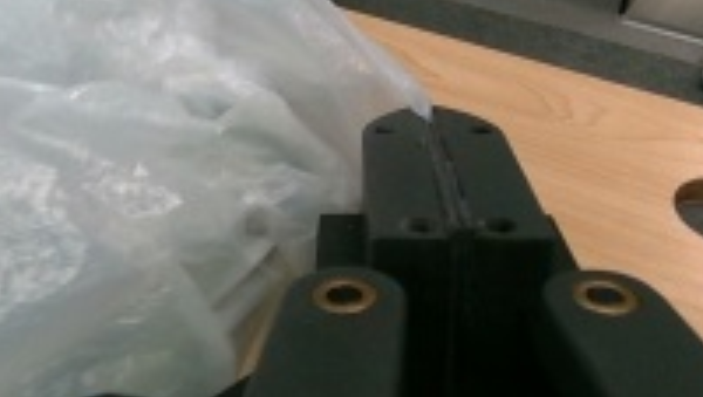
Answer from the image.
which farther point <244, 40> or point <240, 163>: point <244, 40>
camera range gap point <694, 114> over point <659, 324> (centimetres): 36
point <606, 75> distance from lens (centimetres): 155
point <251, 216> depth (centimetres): 11
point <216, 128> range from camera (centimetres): 12
